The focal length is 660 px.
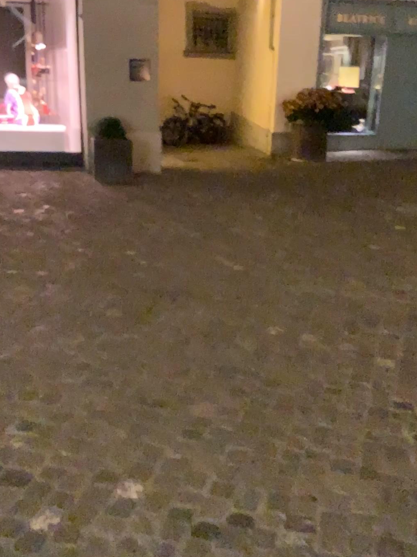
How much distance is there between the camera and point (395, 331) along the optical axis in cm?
370

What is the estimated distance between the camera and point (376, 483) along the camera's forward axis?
7.66 ft

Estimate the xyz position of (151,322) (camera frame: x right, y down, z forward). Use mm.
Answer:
(-324, 252, 3785)

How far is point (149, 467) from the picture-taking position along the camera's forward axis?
7.92ft

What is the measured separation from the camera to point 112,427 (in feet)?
8.75

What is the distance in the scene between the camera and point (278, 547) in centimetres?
203

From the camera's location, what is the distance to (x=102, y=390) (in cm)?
297

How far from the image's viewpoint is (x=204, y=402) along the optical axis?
289cm

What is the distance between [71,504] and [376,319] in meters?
2.27

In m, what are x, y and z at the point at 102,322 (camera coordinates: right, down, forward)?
(-0.60, 0.25, 3.77)

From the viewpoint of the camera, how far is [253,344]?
11.6 feet

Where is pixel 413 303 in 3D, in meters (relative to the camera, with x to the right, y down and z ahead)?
(1.30, 0.16, 4.14)

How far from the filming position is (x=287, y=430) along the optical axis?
8.77ft
